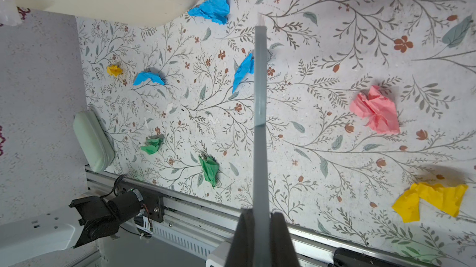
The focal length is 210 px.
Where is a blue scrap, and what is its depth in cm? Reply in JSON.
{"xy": [213, 10], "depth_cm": 37.8}
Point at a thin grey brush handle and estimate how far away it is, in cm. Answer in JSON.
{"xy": [262, 262], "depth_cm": 7.4}
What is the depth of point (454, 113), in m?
0.236
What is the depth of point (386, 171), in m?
0.276
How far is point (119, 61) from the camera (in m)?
0.556
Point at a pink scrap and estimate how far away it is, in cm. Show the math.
Position in the image: (375, 107)
Opposite edges: (367, 125), (390, 100)
Size in the image = √((390 − 367)² + (125 − 100)²) = 34 px
Actual size ≈ 4.0 cm
Distance = focal length × actual size / size in the image = 210 × 4.0 / 34 = 24.7 cm
